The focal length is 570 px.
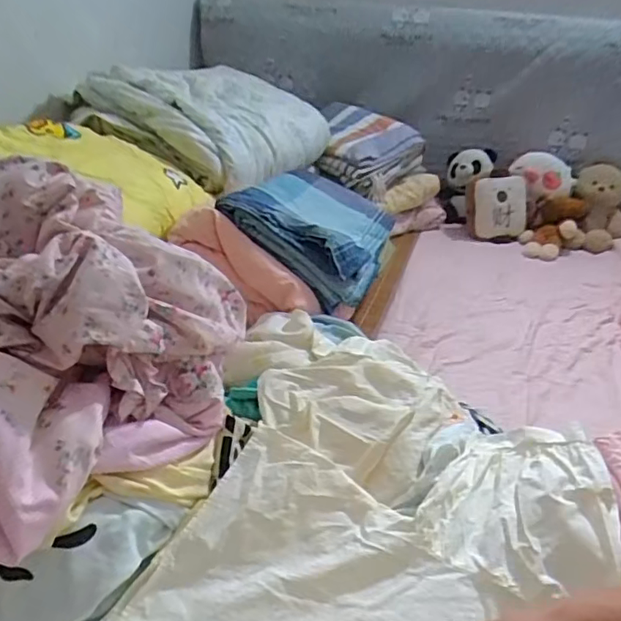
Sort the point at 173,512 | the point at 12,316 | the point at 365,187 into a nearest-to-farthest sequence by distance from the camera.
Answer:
the point at 12,316
the point at 173,512
the point at 365,187

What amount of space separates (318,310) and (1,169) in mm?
499

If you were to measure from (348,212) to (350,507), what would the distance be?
2.346 ft

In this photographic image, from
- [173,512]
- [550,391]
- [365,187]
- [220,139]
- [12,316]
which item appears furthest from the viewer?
[365,187]

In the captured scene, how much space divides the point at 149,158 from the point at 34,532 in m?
0.75

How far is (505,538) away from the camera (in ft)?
1.80

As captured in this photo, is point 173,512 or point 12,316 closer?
point 12,316

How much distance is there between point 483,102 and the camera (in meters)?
1.78

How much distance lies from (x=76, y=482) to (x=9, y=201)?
29.7 centimetres

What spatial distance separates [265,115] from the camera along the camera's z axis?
1.31 m

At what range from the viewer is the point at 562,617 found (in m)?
0.35

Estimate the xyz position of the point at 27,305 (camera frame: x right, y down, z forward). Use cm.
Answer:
(-26.6, -0.4, 53.4)

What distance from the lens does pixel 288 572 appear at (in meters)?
0.56

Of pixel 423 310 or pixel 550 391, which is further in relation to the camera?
pixel 423 310

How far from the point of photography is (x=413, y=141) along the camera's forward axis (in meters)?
1.64

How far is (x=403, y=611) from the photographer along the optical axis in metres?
0.51

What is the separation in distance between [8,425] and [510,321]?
103.2cm

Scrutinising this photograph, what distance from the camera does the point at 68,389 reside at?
54.3 cm

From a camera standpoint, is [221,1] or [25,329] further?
[221,1]

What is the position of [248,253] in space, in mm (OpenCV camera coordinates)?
(-103, -94, 943)

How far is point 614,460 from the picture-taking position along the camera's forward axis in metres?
0.60

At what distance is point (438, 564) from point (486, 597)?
0.169 ft

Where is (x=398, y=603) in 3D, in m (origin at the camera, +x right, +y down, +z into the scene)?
(0.080, 0.269, 0.522)
